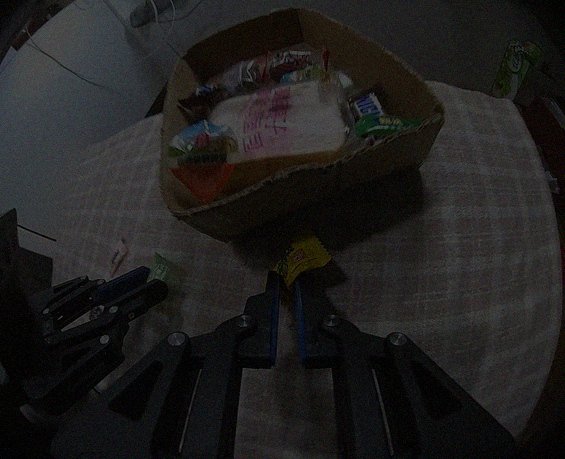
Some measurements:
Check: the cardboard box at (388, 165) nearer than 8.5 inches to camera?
Yep.
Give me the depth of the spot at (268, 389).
I'd estimate 4.6 inches.
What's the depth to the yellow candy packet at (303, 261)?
Close to 4.8 inches.
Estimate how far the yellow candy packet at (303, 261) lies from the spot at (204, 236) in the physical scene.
Looks like 3.5 inches.
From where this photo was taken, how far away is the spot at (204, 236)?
The depth is 6.7 inches.
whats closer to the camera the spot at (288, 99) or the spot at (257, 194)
The spot at (257, 194).
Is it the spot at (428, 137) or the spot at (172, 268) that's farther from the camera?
The spot at (172, 268) is more distant.
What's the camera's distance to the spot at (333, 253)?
Roughly 5.5 inches from the viewpoint.
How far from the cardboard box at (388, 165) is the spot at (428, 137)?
Around 1.2 inches.
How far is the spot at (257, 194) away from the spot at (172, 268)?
Roughly 4.9 inches.
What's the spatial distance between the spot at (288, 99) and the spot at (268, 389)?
I get 8.1 inches.
